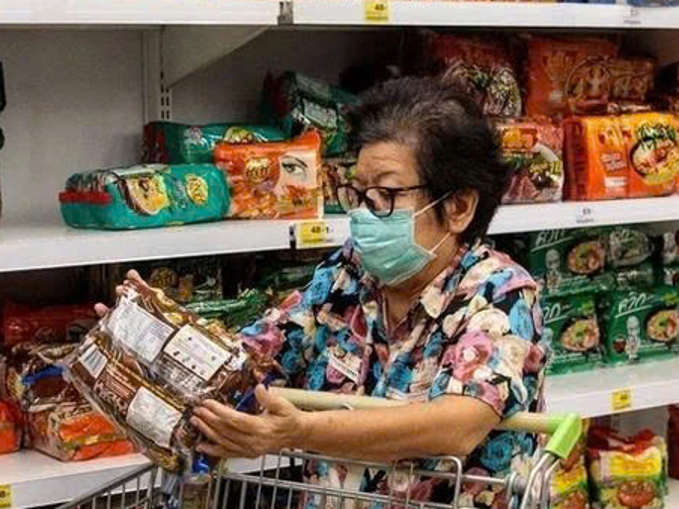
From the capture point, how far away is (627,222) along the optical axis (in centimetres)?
343

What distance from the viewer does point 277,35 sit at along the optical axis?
11.2ft

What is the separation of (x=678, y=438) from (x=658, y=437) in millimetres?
245

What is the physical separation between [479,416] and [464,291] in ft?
0.74

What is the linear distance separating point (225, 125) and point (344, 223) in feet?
1.17

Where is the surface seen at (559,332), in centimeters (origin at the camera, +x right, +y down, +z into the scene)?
(52, 18, 357)

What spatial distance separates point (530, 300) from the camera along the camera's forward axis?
6.92ft

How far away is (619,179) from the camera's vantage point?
345 cm

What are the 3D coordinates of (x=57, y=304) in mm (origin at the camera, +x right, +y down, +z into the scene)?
(-558, 100, 2969)

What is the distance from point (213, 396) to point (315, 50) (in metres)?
1.74

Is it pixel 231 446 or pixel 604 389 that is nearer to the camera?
pixel 231 446

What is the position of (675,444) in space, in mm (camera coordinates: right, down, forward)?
(853, 484, 3805)

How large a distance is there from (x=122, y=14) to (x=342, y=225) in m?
0.62

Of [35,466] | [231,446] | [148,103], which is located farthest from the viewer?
[148,103]

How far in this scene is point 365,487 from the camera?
2.16m

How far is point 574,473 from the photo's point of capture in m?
3.45

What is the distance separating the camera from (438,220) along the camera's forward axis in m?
2.15

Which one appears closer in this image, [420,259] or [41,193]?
[420,259]

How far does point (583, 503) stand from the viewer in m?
3.47

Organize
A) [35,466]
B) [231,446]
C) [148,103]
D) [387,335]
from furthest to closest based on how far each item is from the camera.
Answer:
[148,103]
[35,466]
[387,335]
[231,446]

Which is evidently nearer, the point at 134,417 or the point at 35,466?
the point at 134,417

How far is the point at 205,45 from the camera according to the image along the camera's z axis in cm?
300

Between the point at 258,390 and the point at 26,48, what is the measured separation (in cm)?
149
